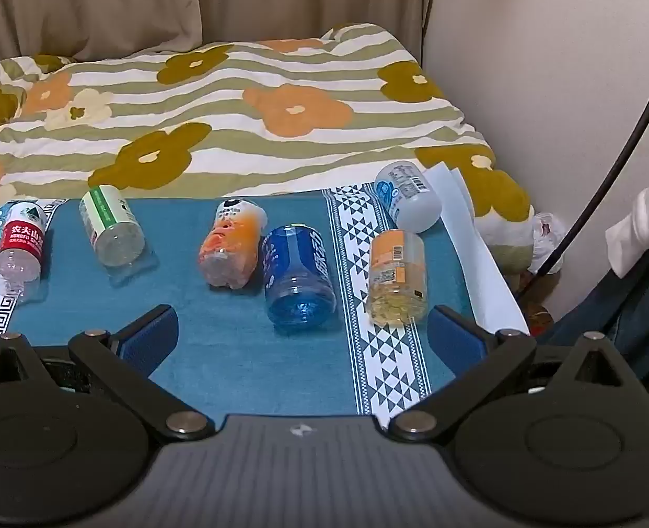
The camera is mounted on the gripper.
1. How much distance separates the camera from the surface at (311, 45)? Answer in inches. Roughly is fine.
51
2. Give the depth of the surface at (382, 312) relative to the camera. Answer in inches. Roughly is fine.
15
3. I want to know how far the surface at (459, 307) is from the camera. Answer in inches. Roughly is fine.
16
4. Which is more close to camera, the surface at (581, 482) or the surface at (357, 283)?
surface at (581, 482)
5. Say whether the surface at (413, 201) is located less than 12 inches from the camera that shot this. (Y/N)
N
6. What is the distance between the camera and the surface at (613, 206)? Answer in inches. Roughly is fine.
25
